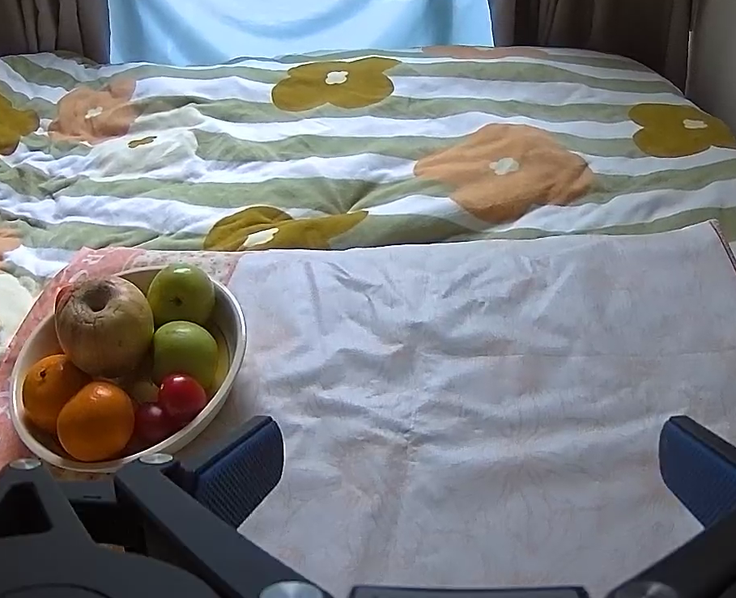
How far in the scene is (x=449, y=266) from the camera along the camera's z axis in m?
0.511

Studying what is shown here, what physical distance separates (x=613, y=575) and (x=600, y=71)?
48.40 inches

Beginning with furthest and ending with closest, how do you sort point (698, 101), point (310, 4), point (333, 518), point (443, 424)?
point (310, 4)
point (698, 101)
point (443, 424)
point (333, 518)

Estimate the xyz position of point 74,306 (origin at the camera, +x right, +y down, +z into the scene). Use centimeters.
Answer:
(-20.1, 0.6, 37.8)

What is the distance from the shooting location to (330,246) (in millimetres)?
828

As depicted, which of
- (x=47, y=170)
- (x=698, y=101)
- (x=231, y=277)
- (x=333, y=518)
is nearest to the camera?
(x=333, y=518)

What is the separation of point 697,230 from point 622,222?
0.318 meters

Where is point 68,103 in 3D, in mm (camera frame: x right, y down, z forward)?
(-747, -461, 1290)

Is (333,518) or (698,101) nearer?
(333,518)

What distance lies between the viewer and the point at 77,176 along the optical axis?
3.584 ft

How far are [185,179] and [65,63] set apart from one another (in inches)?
31.19

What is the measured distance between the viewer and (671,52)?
1.329 meters

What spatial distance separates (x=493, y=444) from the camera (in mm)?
378

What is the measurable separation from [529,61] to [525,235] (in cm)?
61.7

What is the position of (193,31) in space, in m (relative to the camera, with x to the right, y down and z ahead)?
(-0.533, -0.766, 1.597)

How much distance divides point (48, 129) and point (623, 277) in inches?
50.18

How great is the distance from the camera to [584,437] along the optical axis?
372 millimetres

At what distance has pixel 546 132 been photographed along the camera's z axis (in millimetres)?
1018

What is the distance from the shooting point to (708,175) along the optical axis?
84.5 cm

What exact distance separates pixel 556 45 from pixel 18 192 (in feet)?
4.420

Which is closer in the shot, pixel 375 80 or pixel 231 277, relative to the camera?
pixel 231 277

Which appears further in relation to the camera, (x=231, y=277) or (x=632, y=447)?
(x=231, y=277)

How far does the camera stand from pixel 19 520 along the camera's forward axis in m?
0.079
